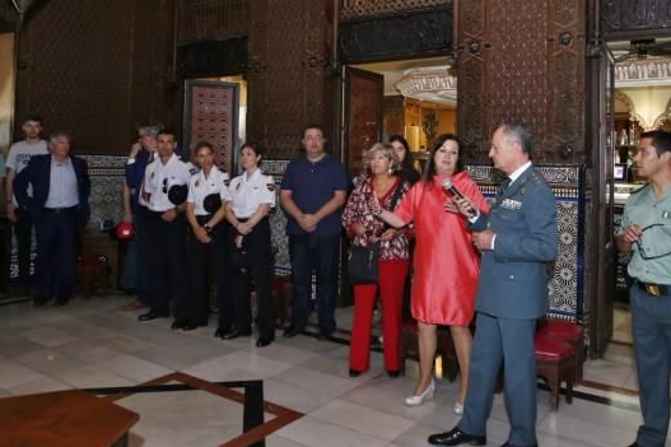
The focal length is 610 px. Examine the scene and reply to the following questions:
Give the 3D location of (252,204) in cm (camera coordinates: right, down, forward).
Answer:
(-71, -19, 540)

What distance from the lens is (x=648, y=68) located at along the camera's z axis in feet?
30.7

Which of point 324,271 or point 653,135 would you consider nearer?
point 653,135

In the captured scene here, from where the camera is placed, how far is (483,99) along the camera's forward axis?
5.77 meters

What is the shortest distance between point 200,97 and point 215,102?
223mm

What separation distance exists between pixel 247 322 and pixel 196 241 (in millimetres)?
961

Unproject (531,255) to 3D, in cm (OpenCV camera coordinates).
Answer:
(99, 15, 302)

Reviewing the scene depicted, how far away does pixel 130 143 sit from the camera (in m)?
8.95

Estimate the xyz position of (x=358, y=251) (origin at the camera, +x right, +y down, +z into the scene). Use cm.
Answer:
(18, 19, 462)

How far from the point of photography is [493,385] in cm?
335

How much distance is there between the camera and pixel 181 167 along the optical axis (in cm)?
612

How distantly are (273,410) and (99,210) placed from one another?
5.63m

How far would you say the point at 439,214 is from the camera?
3.68 meters

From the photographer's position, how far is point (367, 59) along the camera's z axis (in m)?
6.70

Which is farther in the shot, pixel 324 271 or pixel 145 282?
pixel 145 282

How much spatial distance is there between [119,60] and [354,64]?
3.78m

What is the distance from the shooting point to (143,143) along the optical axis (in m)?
6.92

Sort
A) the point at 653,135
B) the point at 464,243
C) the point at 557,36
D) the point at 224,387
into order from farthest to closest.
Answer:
the point at 557,36, the point at 224,387, the point at 464,243, the point at 653,135

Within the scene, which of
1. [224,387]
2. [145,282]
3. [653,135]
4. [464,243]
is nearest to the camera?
[653,135]

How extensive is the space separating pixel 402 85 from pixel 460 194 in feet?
27.1

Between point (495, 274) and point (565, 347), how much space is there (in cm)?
117

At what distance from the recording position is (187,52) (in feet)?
27.5

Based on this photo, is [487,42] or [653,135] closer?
[653,135]
